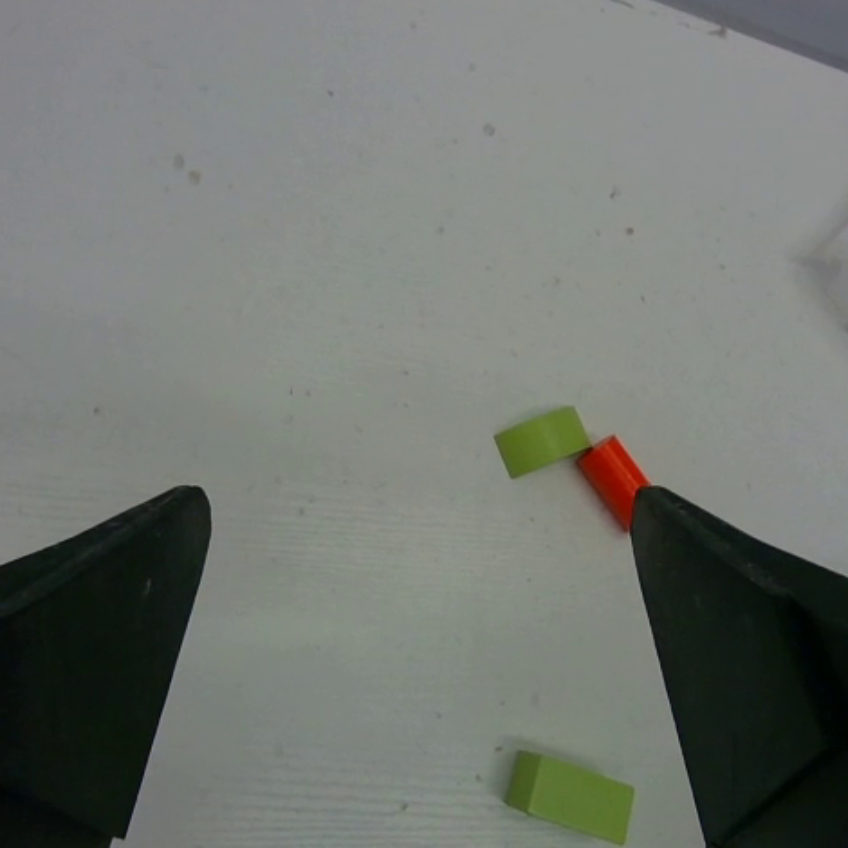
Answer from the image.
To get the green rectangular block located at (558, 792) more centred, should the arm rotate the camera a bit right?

yes

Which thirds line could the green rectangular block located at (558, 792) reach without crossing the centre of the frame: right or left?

right

